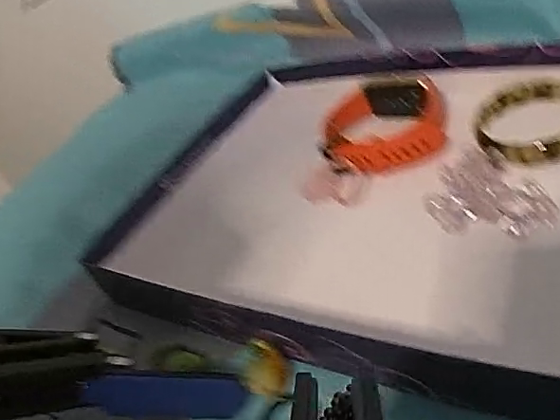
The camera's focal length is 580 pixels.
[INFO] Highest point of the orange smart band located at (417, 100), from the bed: 0.02 m.
